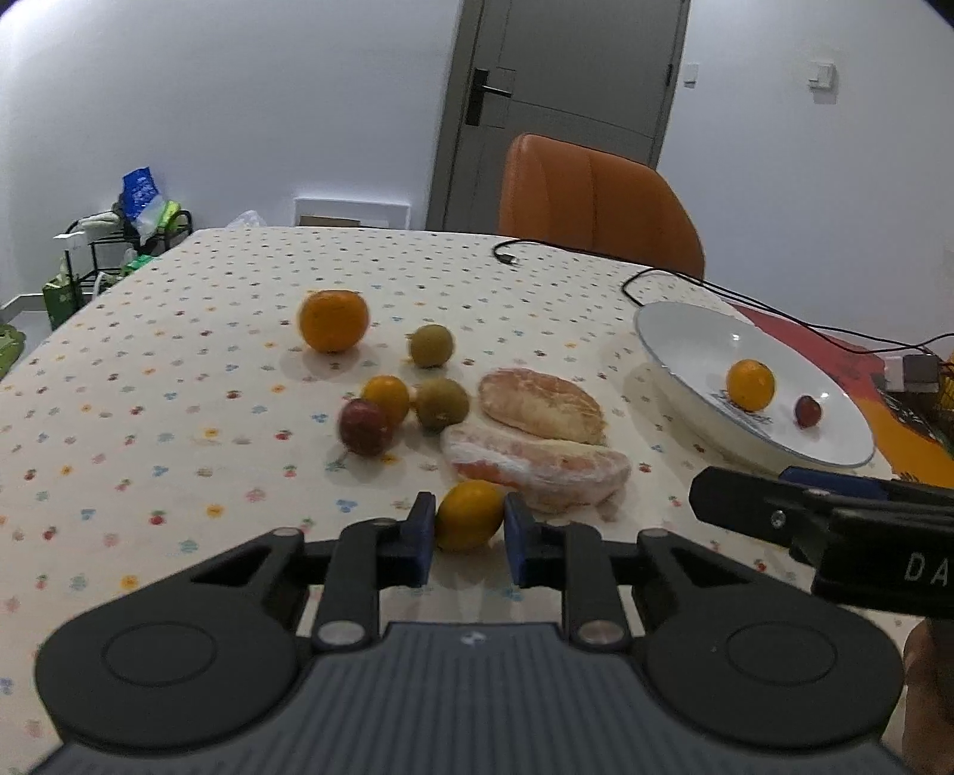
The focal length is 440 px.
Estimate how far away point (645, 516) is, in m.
0.19
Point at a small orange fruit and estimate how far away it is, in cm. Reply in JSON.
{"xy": [333, 318], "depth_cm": 24.5}
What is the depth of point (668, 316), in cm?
32.6
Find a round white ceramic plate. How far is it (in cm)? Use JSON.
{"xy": [693, 346], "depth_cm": 33.2}
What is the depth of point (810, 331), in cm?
54.8
